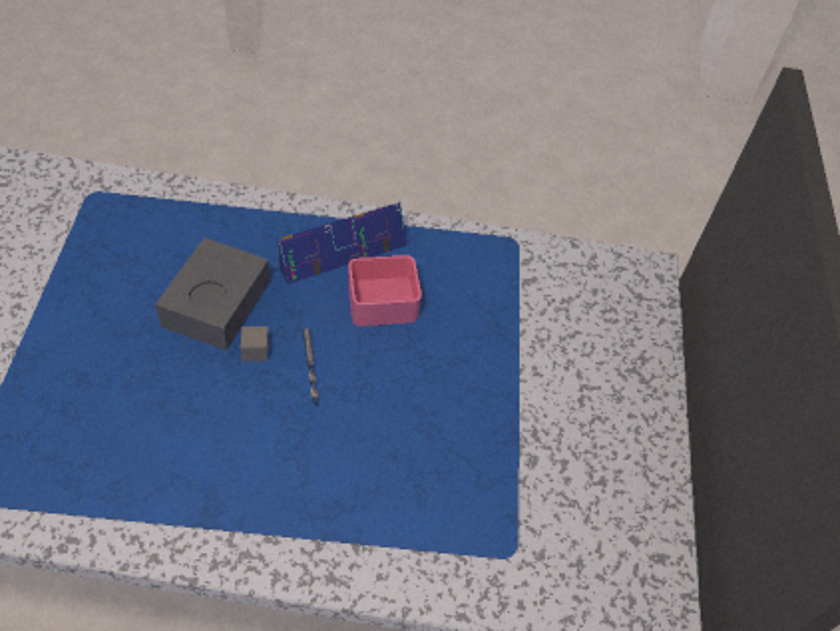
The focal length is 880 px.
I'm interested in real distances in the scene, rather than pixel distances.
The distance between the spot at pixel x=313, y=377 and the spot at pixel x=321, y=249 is 17cm.
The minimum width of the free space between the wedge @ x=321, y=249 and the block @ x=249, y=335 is 8cm.
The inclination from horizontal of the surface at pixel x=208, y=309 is 10 deg.
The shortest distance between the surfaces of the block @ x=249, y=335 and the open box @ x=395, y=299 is 10cm.
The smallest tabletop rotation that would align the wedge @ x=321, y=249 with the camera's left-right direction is 27 deg.
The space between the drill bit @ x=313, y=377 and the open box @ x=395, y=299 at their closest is 5cm.
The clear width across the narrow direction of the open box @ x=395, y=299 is 6cm.
